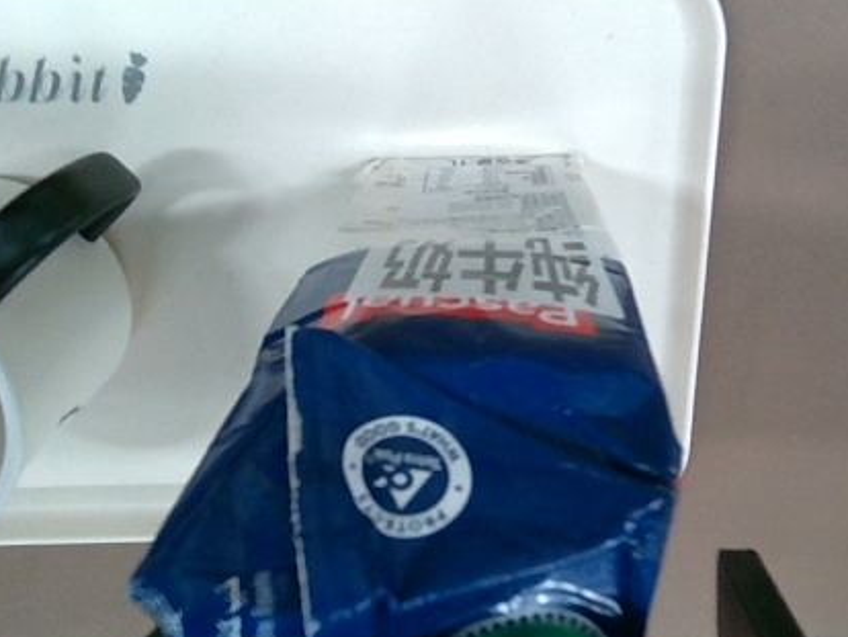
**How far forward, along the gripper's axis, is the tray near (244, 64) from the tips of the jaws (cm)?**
11.0 cm

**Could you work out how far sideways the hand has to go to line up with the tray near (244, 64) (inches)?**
3.3 in left

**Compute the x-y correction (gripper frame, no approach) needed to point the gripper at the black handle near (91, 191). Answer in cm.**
11.2 cm left and 7.7 cm up

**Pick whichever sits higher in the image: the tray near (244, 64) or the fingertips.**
the tray near (244, 64)

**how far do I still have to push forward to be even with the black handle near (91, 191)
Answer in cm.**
6.4 cm

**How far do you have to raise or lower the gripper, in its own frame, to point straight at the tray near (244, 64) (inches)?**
4.6 in up

